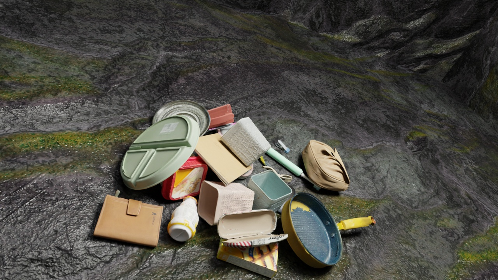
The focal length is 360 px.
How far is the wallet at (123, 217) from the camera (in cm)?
78.5
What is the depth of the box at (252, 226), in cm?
81.9
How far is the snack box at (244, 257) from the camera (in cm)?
83.8
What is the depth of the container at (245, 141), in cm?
104.0
